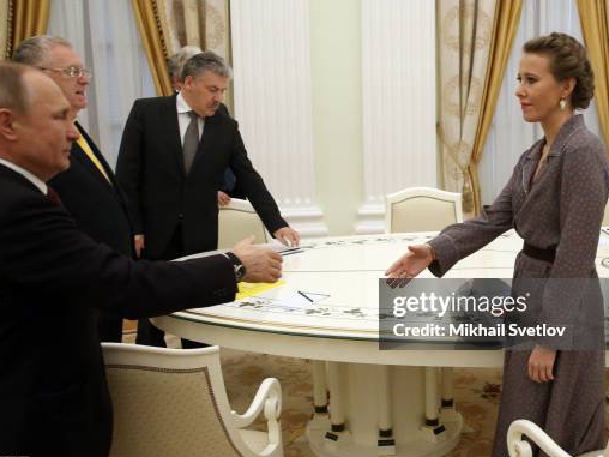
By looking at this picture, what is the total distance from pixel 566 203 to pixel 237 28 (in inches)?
134

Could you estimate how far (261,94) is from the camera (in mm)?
4500

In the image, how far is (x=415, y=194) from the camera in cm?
352

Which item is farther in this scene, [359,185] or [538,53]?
[359,185]

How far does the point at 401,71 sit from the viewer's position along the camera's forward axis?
4566 mm

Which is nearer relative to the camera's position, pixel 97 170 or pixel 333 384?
pixel 97 170

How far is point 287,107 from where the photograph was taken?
452 centimetres

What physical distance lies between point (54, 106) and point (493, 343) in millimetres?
1220

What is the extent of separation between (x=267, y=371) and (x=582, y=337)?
227cm

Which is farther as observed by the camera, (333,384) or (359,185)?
(359,185)

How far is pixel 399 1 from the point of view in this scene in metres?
4.52

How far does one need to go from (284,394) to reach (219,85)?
1.51 meters

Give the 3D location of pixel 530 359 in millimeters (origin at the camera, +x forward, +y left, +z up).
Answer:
(1536, -535, -309)

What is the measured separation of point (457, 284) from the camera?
2.27m

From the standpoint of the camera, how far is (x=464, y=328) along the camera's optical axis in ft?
6.05

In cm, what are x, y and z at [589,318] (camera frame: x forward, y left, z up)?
(152, -67, -21)

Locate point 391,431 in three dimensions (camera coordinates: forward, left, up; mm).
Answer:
(2421, -324, -754)

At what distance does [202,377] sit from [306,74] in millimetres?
3443

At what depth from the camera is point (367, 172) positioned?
465 centimetres

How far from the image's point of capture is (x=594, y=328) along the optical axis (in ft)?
5.00

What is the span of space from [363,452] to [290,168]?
8.16ft

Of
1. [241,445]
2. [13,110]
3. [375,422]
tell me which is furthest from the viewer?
[375,422]

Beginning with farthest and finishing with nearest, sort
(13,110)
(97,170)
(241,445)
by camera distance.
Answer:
1. (97,170)
2. (241,445)
3. (13,110)
